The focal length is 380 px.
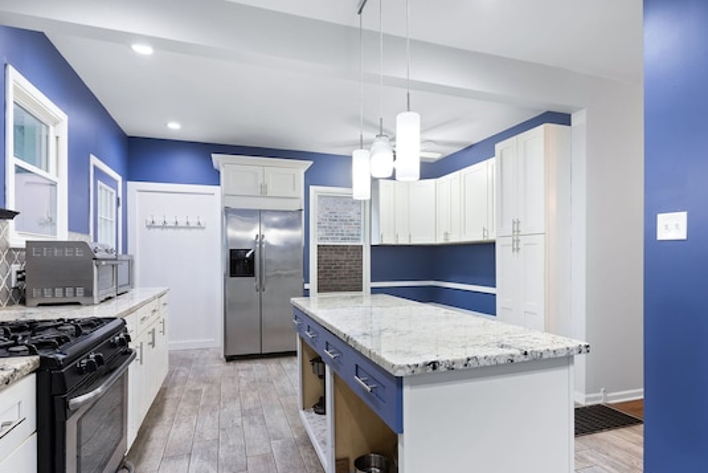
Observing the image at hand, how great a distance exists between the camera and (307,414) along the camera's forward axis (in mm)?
2507

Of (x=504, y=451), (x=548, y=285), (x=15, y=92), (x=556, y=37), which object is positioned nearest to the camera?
(x=504, y=451)

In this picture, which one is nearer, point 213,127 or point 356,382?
point 356,382

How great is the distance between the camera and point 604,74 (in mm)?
3125

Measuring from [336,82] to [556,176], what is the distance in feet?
6.51

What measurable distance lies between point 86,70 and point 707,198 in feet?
13.1

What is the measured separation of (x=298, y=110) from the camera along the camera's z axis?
384 centimetres

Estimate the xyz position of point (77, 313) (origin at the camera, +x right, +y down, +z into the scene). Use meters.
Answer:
(-1.40, 0.39, 1.92)

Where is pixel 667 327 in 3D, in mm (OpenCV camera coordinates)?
(1500, 439, 1829)

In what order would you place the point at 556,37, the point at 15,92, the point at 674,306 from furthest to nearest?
1. the point at 556,37
2. the point at 15,92
3. the point at 674,306

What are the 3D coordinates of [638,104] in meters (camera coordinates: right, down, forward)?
(2.44, -1.13, 3.32)

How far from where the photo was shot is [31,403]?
3.63 feet

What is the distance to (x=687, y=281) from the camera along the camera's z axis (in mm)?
1748

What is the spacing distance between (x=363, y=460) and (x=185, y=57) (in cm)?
287

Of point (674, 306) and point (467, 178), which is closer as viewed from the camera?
point (674, 306)

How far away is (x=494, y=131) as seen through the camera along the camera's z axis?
4391mm

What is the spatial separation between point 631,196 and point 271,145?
12.9 feet

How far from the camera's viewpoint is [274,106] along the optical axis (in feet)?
12.2

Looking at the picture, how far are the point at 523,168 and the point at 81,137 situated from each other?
3.72m

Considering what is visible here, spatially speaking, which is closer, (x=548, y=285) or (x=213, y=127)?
(x=548, y=285)

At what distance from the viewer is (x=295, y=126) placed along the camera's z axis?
430 centimetres

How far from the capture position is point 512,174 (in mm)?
3540

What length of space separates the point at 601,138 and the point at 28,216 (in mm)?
4216
